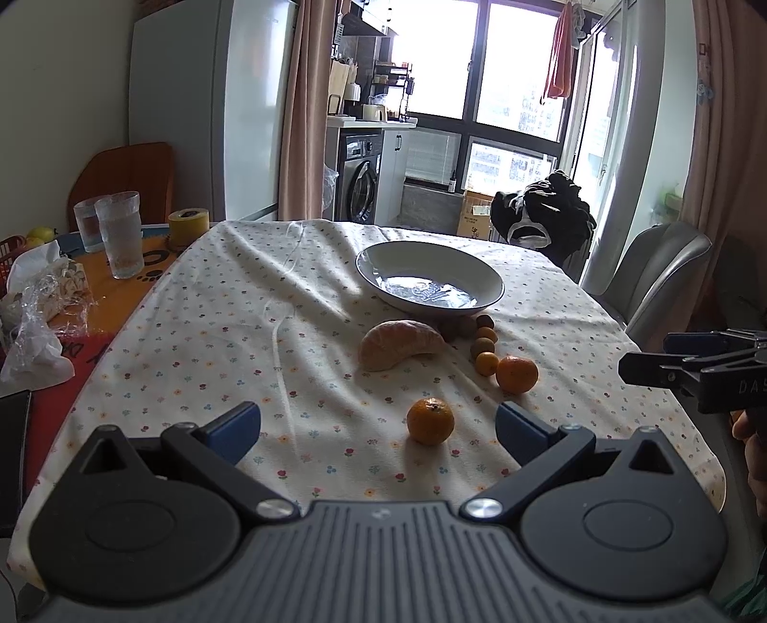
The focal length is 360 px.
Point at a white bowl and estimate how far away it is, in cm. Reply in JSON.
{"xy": [419, 278], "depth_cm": 53.0}
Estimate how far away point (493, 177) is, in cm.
278.1
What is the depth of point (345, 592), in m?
0.04
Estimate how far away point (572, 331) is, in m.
0.46
